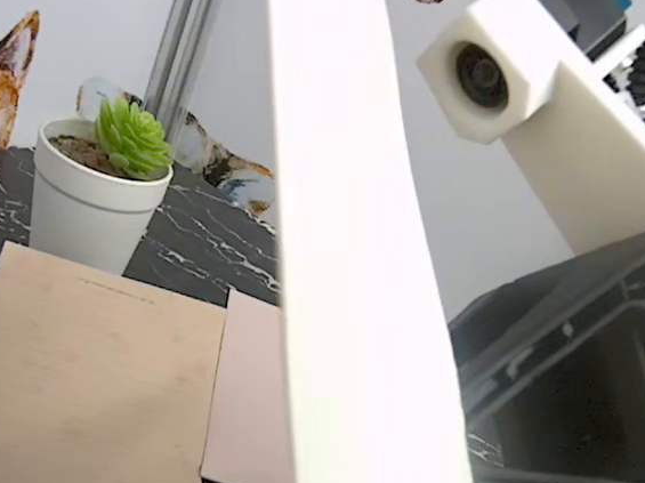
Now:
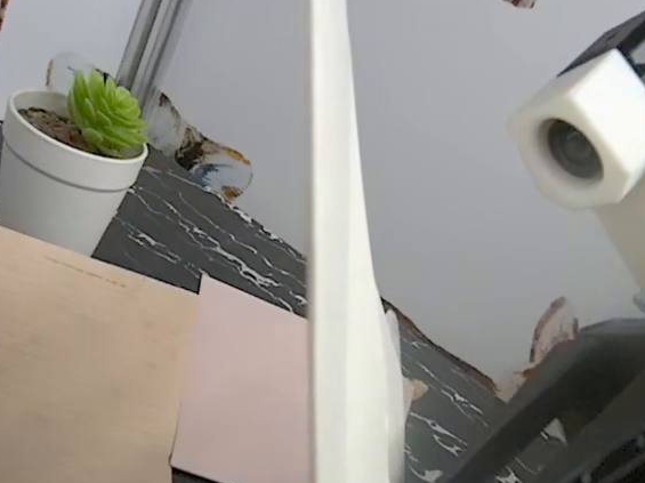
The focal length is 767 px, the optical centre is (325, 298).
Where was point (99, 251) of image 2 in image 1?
[129, 270]
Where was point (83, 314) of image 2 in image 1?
[114, 331]
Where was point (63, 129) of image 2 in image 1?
[91, 155]
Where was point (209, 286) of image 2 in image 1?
[237, 299]
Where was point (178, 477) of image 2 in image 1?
out of view
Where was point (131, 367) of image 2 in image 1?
[161, 381]
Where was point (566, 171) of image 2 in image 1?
moved
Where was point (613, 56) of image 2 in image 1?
moved
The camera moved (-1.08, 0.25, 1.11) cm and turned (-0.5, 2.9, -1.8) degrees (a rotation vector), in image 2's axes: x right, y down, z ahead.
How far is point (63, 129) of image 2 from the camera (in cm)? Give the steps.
In image 1: (91, 155)
Lens distortion: small, but non-square pixels can throw off triangulation
Depth by eye ≈ 50.1 cm
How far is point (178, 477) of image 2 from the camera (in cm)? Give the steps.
In image 1: out of view, so can't triangulate
Depth by eye ≈ 41.6 cm
